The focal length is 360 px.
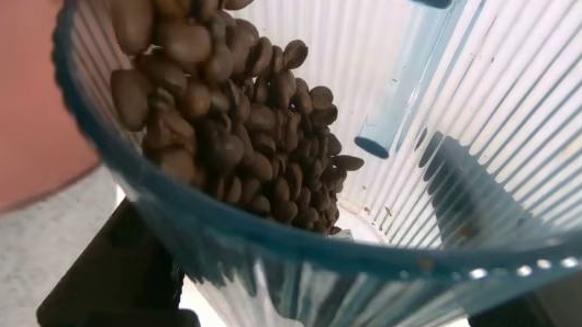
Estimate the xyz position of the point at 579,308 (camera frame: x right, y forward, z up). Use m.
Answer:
(0.055, 0.069, -0.028)

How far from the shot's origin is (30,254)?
18.4cm

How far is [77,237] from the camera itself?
22.7 centimetres

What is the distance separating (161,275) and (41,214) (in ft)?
0.484

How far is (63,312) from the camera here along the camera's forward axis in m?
0.064

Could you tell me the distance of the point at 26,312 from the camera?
0.196 m

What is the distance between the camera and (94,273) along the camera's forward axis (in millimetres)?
71

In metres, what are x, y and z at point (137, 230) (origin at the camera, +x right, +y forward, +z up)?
(-0.036, 0.082, -0.016)

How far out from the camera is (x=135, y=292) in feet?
0.226

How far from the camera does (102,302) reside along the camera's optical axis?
0.066 meters

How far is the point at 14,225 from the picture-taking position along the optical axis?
167 millimetres
